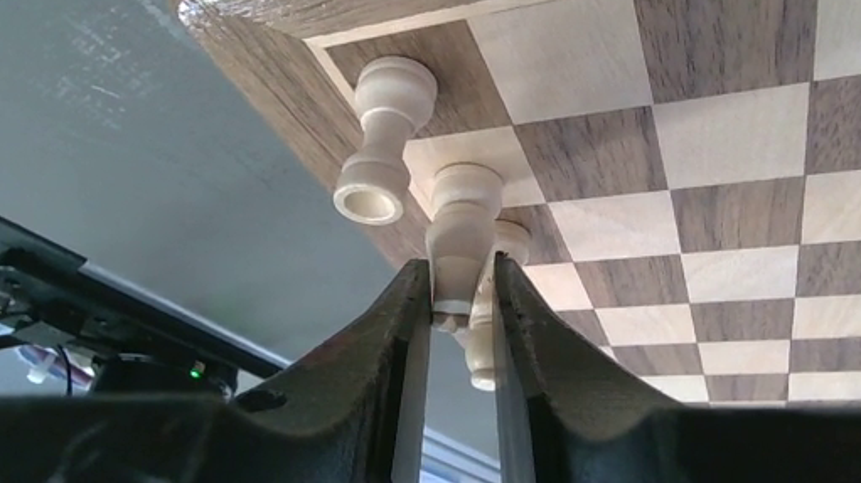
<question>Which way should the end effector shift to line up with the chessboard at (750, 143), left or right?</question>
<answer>right</answer>
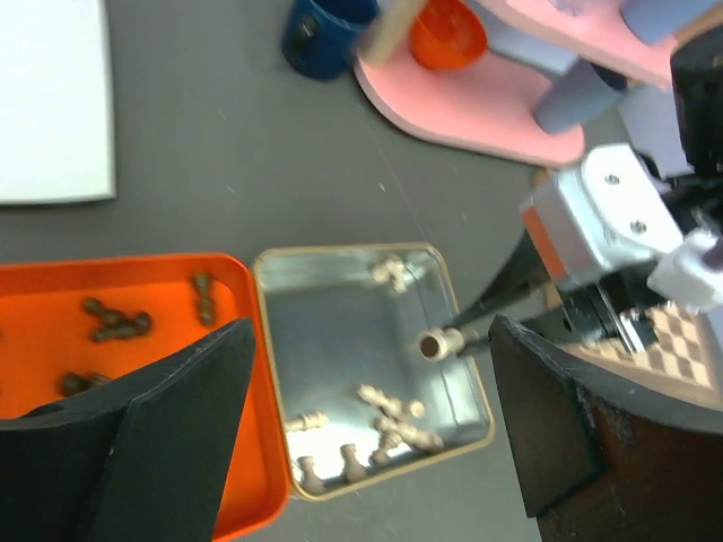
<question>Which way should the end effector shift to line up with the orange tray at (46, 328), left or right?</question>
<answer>left</answer>
